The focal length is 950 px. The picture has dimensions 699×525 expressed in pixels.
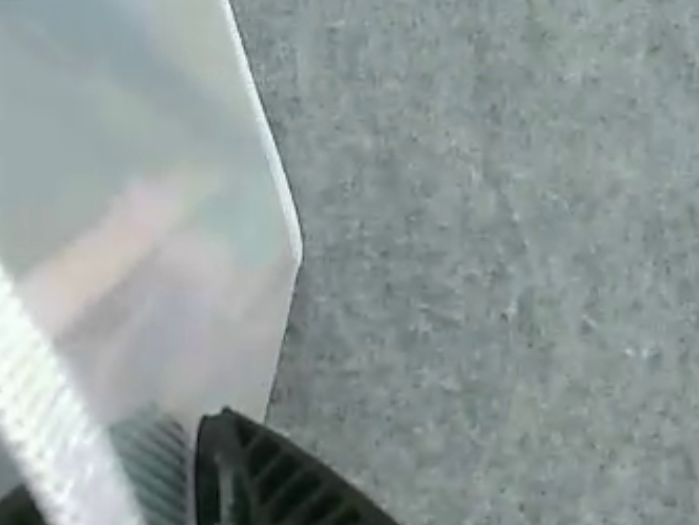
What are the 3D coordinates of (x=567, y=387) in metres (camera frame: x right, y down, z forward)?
(0.074, 0.043, 0.331)

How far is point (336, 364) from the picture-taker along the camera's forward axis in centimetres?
30.3

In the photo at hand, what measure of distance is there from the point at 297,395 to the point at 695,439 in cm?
14.8

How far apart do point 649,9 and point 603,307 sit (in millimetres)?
102

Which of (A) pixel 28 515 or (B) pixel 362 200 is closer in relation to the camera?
(A) pixel 28 515

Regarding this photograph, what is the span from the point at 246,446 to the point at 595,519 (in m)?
0.24

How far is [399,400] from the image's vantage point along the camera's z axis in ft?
1.02

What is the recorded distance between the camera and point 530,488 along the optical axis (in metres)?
0.33

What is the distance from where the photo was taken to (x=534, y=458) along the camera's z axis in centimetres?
32.7

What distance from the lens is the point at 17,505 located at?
0.351 ft

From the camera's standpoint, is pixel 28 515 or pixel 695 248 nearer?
pixel 28 515

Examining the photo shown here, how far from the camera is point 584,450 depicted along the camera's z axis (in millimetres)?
334

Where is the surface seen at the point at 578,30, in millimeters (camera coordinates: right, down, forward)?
(75, -77, 332)

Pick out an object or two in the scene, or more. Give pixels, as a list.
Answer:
- pouch (15, 198)

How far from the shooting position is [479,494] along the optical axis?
320 millimetres

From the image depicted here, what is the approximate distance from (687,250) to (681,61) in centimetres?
6.5

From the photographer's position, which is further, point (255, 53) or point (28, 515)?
point (255, 53)

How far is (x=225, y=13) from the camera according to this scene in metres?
0.29
